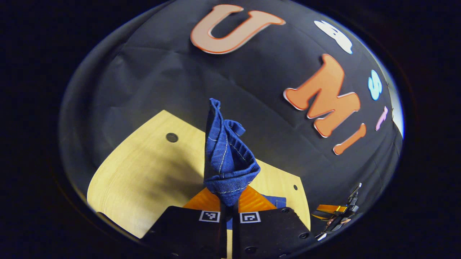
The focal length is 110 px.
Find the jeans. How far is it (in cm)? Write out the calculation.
Location: (227, 158)
Opposite edges: (205, 151), (252, 153)
Apparent size = √((252 − 205)² + (153 − 151)²) = 47 px
Real size ≈ 4.2 cm
Depth = focal length × real size / apparent size = 110 × 4.2 / 47 = 9.8 cm
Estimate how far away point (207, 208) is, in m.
0.078
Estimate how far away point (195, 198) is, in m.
0.093
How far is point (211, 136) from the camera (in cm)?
9.8
